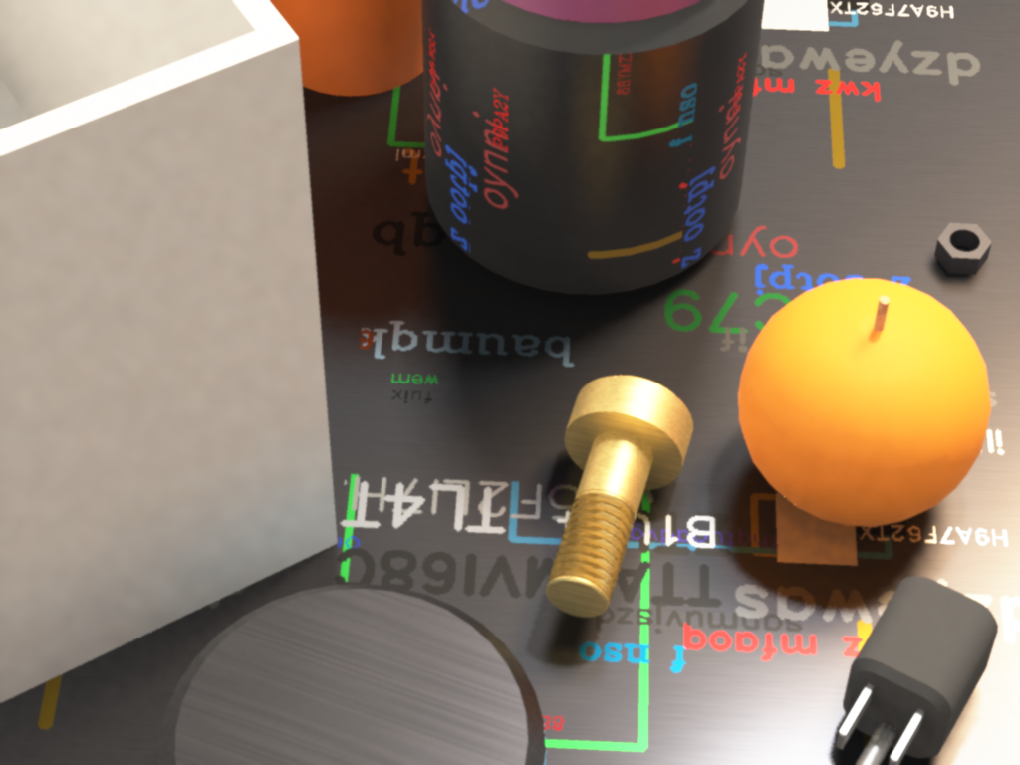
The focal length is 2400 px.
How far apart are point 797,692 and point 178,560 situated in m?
0.150

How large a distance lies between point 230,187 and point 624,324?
0.183m

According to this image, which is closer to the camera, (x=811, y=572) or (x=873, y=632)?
(x=873, y=632)

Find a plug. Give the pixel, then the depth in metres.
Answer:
(916,670), 0.543 metres

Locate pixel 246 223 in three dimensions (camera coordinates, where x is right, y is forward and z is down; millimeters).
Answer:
(-55, 498, -33)

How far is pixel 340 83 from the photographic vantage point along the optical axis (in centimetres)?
69.5

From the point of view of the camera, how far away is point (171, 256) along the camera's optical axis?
0.492 meters

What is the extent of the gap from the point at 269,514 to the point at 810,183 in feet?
0.647

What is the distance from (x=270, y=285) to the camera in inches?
20.30

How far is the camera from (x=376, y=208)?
67.2 centimetres

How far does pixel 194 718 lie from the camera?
0.527m

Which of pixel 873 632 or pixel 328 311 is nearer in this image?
pixel 873 632

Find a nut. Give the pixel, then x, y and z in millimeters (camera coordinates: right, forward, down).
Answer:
(964, 239), at (125, 663, -39)

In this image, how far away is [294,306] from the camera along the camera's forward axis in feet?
1.723

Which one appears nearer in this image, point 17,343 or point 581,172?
point 17,343

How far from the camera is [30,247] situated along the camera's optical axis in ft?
1.536

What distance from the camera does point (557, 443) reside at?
24.42 inches

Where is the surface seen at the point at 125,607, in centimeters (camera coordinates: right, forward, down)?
(-9.1, 57.0, 5.3)

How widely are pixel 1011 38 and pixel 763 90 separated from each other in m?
0.079
